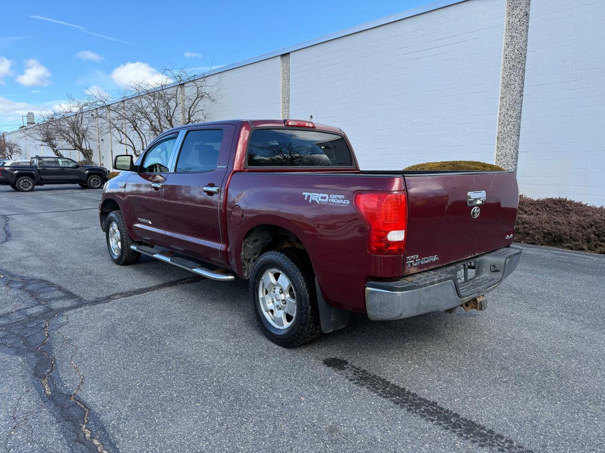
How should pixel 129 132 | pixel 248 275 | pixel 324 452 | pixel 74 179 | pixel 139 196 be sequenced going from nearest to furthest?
pixel 324 452
pixel 248 275
pixel 139 196
pixel 74 179
pixel 129 132

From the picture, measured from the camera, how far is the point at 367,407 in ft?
9.05

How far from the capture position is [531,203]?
959 centimetres

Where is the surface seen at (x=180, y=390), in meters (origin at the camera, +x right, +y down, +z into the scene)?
(-0.85, 1.15, 2.95)

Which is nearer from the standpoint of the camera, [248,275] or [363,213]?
[363,213]

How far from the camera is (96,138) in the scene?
37438 millimetres

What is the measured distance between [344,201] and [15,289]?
4.57 m

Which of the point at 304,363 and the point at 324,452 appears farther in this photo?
the point at 304,363

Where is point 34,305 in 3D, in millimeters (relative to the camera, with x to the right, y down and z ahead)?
(-2964, 875, 4660)

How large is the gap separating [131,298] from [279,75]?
14897mm

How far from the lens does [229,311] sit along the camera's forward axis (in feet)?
14.7

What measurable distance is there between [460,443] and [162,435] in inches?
67.6

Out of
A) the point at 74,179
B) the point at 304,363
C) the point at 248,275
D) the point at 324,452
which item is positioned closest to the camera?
the point at 324,452

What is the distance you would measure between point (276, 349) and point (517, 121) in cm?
1018

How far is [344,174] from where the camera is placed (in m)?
3.05

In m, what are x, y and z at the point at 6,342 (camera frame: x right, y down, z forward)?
(-2.61, 1.03, 3.72)

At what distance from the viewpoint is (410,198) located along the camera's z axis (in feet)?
9.31

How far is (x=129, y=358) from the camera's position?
342 centimetres

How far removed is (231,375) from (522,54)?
1122cm

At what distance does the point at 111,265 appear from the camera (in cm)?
643

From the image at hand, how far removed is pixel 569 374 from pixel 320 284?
200cm

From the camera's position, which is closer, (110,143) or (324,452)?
(324,452)

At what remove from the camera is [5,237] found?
8805 mm
